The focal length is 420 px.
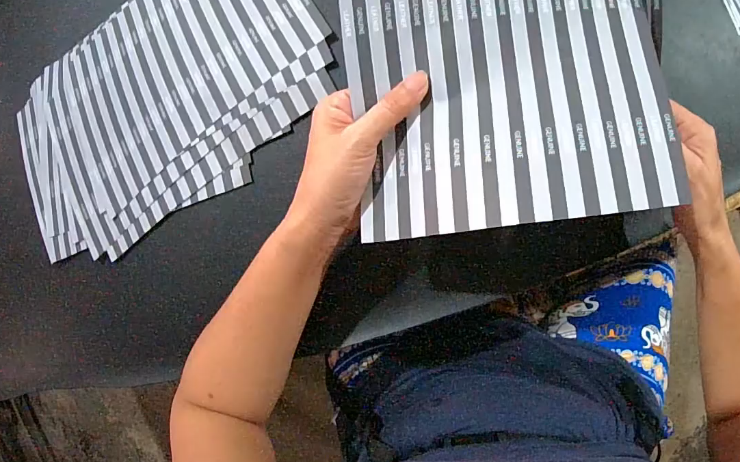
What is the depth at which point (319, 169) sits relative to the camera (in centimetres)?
27.0

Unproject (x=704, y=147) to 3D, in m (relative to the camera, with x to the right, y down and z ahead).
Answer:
(0.227, -0.055, 0.218)

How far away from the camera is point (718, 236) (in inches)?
8.78

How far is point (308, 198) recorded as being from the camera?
0.27 m

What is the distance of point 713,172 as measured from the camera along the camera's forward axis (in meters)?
0.21

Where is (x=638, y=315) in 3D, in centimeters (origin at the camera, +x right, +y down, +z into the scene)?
(30.7, 11.0, 41.4)

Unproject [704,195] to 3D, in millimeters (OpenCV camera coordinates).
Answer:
(221, -19, 215)

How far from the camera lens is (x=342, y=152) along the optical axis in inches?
10.26

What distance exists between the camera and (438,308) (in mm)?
349

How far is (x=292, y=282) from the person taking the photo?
11.37 inches

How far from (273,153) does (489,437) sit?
30.1cm

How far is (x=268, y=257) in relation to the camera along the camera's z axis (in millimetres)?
286

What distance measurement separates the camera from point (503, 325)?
0.43 metres
